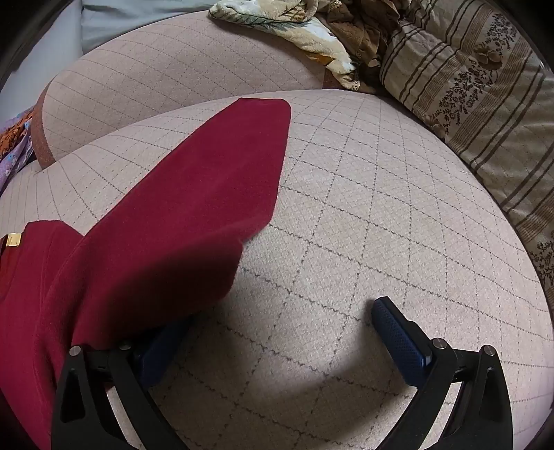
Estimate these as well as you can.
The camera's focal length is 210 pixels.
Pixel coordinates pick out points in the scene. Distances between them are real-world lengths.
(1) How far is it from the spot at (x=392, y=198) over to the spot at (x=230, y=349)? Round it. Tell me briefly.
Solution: Estimated: 16 centimetres.
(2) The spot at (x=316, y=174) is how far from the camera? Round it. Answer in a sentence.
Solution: I'd estimate 17 centimetres.
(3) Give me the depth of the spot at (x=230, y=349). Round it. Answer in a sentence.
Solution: It's roughly 9 centimetres from the lens.
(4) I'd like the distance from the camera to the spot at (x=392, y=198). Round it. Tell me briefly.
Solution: 15 centimetres from the camera.
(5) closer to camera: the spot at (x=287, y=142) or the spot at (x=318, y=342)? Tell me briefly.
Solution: Should be the spot at (x=318, y=342).
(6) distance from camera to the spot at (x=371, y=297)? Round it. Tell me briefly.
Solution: Roughly 11 centimetres from the viewpoint.
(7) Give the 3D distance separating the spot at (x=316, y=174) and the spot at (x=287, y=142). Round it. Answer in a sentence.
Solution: I get 5 centimetres.
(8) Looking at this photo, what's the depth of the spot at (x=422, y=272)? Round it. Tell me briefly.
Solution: 12 centimetres.
